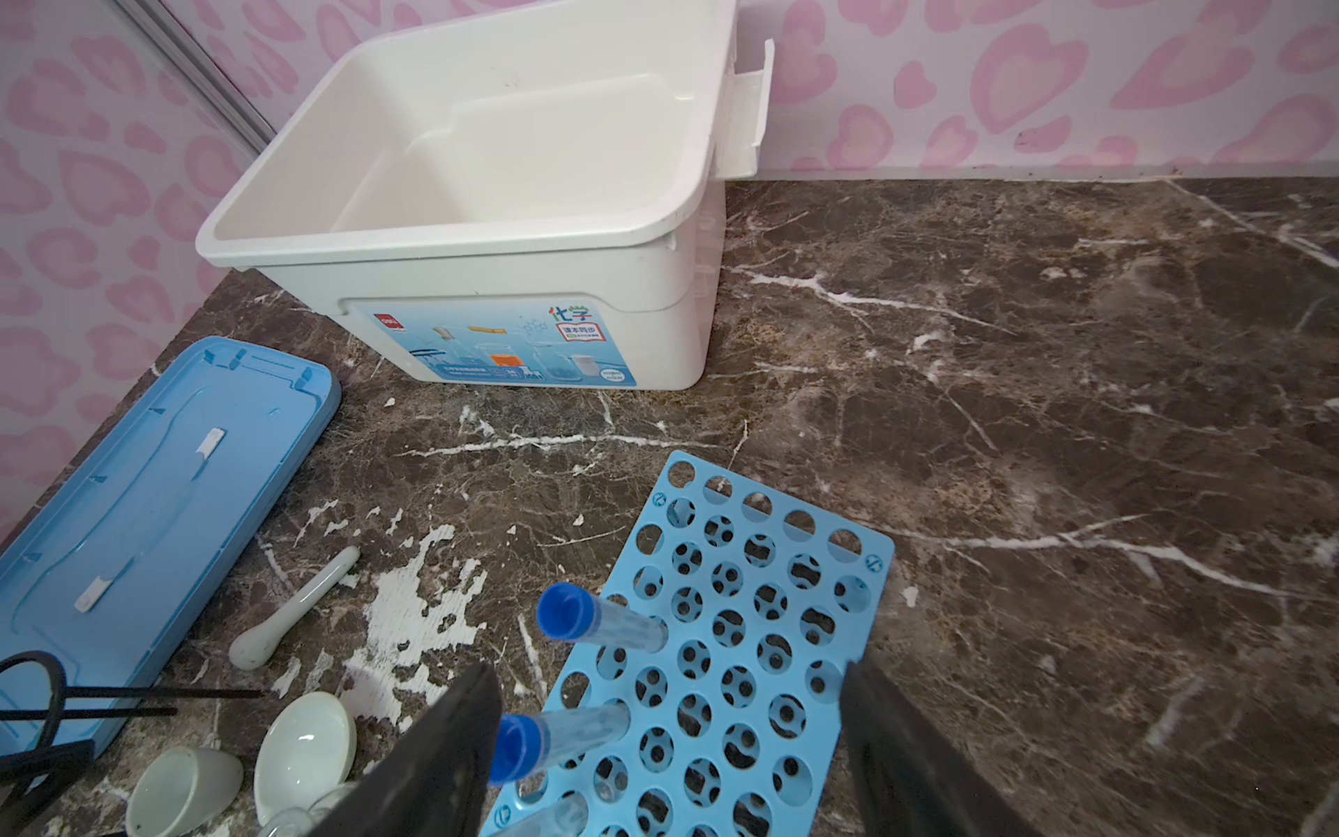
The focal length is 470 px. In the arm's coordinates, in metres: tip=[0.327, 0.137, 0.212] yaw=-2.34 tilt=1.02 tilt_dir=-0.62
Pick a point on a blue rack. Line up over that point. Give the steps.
Blue rack: pixel (760, 577)
Where the gripper would land: (733, 703)
Error right in the picture ~ 0.018 m
Error up in the picture ~ 0.052 m
Picture right, in the arm's axes = (cos(yaw), sin(yaw)) = (cos(-2.34), sin(-2.34)) = (-0.696, -0.718)
Picture up, in the arm's axes = (-sin(yaw), cos(yaw)) = (0.718, -0.696)
Move = error right * picture right + error up * picture up = 0.018 * (-0.696, -0.718) + 0.052 * (0.718, -0.696) = (0.025, -0.049) m
New position = tip + move = (0.327, 0.137) + (0.025, -0.049) = (0.352, 0.088) m
Length of the move = sqrt(0.025**2 + (-0.049)**2) = 0.055 m
Lined up to begin with (within 0.02 m)? 0.055 >= 0.02, so no
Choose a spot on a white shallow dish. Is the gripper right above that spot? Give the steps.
White shallow dish: pixel (309, 745)
Where the gripper would land: (733, 703)
Error right in the picture ~ -0.269 m
Error up in the picture ~ -0.017 m
Picture right, in the arm's axes = (cos(yaw), sin(yaw)) = (cos(-2.34), sin(-2.34)) = (-0.696, -0.718)
Picture up, in the arm's axes = (-sin(yaw), cos(yaw)) = (0.718, -0.696)
Move = error right * picture right + error up * picture up = -0.269 * (-0.696, -0.718) + (-0.017) * (0.718, -0.696) = (0.175, 0.205) m
New position = tip + move = (0.327, 0.137) + (0.175, 0.205) = (0.502, 0.342) m
Length of the move = sqrt(0.175**2 + 0.205**2) = 0.270 m
Lined up (within 0.02 m)? 0.270 >= 0.02, so no
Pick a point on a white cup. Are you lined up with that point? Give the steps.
White cup: pixel (188, 786)
Where the gripper would land: (733, 703)
Error right in the picture ~ -0.336 m
Error up in the picture ~ -0.036 m
Picture right, in the arm's axes = (cos(yaw), sin(yaw)) = (cos(-2.34), sin(-2.34)) = (-0.696, -0.718)
Picture up, in the arm's axes = (-sin(yaw), cos(yaw)) = (0.718, -0.696)
Move = error right * picture right + error up * picture up = -0.336 * (-0.696, -0.718) + (-0.036) * (0.718, -0.696) = (0.208, 0.266) m
New position = tip + move = (0.327, 0.137) + (0.208, 0.266) = (0.535, 0.403) m
Length of the move = sqrt(0.208**2 + 0.266**2) = 0.338 m
Lined up (within 0.02 m)? 0.338 >= 0.02, so no
